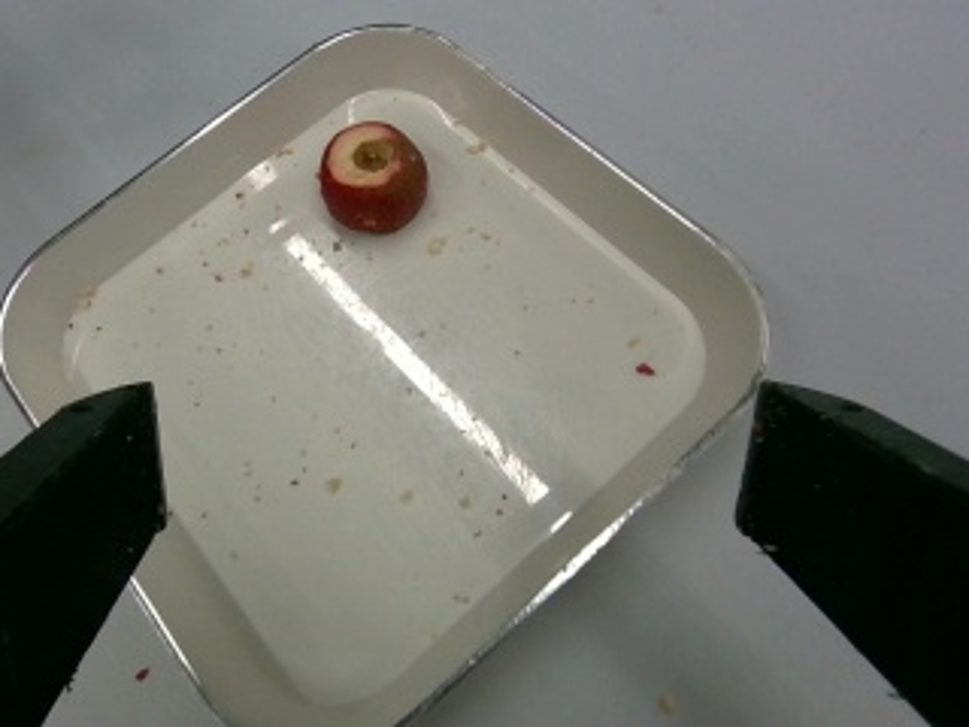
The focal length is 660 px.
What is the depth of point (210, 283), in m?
0.18
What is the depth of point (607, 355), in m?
0.16
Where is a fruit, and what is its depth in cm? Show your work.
Location: (373, 174)
Edge pixels: (319, 177), (428, 177)
Span in pixels = 428 - 319 = 109 px
Real span ≈ 2.9 cm
Depth = focal length · real span / span in pixels = 660 · 2.9 / 109 = 17.6 cm
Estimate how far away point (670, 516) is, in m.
0.15
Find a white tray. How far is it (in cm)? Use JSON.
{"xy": [440, 386], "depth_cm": 16.5}
